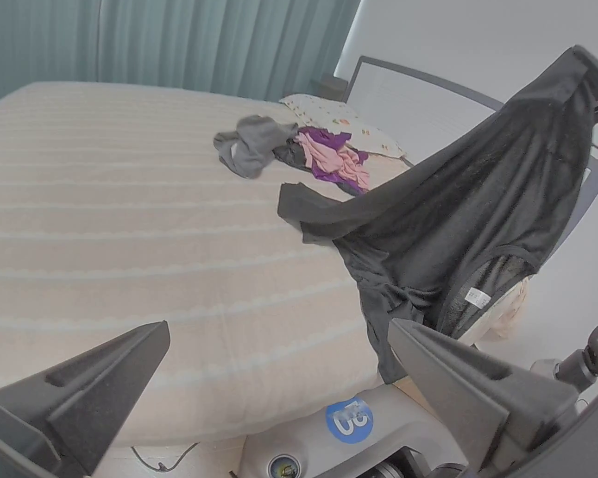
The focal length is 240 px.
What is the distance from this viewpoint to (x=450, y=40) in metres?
0.779

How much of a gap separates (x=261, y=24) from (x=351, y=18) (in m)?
0.696

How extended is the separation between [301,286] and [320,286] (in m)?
0.035

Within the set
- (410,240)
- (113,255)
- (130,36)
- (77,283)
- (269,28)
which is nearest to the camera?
(77,283)

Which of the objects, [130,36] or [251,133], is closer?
[251,133]

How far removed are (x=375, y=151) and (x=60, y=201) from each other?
1.133 metres

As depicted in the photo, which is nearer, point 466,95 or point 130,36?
point 466,95

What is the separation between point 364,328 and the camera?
36.2 centimetres

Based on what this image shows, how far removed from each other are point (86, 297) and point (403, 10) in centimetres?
179.3

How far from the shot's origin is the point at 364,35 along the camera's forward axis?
1273 mm

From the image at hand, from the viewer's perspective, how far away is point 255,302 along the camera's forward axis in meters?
0.336

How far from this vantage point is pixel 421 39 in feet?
3.003

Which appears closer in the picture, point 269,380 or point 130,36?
point 269,380

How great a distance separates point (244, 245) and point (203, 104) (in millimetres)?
899

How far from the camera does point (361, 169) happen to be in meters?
0.726

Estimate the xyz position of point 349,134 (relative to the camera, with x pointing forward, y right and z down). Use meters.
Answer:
(0.723, 0.169, -0.333)

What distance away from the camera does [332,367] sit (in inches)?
11.98

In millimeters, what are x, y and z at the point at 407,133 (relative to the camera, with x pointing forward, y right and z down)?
(1079, 552, -513)

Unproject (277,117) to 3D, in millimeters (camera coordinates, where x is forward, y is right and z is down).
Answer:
(1081, -102, -596)

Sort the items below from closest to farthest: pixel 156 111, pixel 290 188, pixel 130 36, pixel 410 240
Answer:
pixel 410 240 < pixel 290 188 < pixel 156 111 < pixel 130 36

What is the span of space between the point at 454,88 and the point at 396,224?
2.897 ft

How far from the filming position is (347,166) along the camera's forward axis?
0.728 metres

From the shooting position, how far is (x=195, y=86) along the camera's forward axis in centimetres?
133.1
